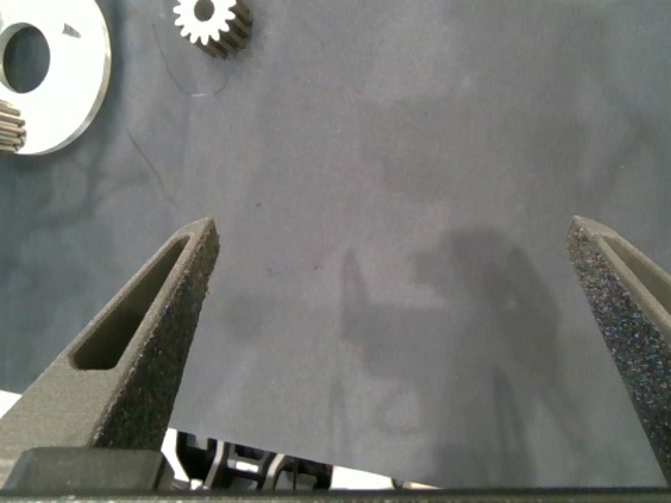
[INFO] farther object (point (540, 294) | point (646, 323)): point (540, 294)
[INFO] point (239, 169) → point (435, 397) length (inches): 7.7
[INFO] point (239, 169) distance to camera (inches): 12.1
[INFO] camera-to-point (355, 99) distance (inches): 11.2
